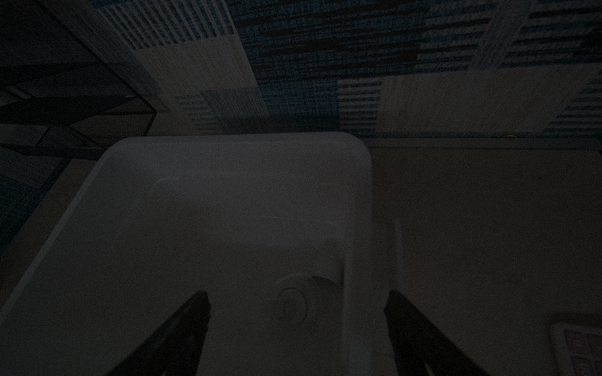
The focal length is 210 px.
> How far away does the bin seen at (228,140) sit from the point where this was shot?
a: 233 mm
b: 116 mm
a
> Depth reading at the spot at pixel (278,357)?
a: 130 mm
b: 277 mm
b
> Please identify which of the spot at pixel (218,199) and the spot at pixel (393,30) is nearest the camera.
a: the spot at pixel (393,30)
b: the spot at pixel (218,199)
a
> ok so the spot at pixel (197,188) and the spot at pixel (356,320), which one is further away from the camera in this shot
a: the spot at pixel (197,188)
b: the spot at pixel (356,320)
a
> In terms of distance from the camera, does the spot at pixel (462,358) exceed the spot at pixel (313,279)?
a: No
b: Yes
a
